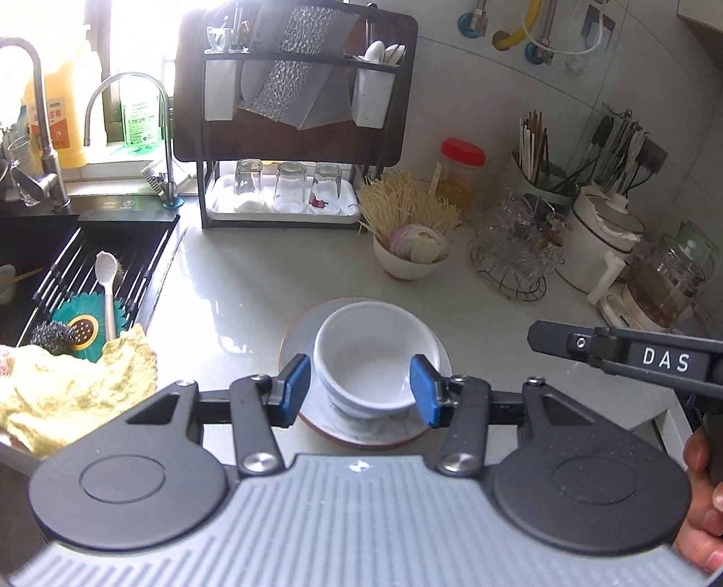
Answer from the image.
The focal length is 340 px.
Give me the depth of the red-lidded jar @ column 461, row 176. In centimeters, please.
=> 62.2
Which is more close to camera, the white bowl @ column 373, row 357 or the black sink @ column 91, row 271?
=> white bowl
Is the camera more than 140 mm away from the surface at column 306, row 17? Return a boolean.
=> true
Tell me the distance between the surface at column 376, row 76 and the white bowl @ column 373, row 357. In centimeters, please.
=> 38.2
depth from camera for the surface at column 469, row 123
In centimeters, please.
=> 62.9
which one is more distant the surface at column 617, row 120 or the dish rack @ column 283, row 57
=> surface at column 617, row 120
